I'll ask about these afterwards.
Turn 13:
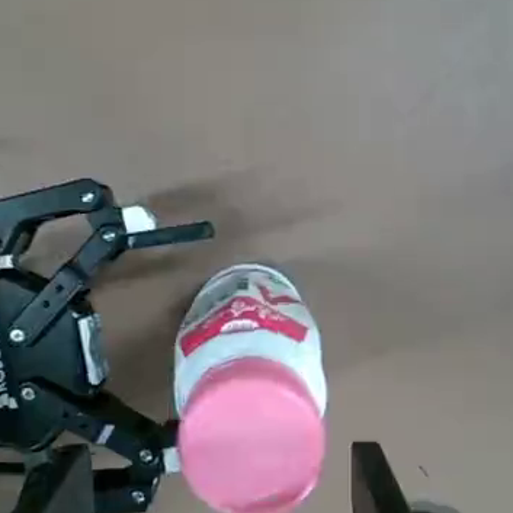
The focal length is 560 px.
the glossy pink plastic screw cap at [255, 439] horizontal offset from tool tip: 8 millimeters to the right.
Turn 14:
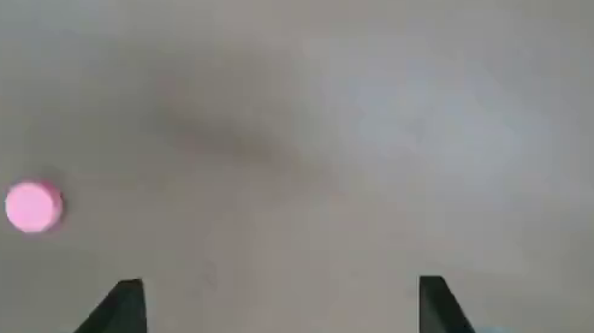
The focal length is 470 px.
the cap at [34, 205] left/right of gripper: Left.
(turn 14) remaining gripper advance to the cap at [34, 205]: 213 millimeters.
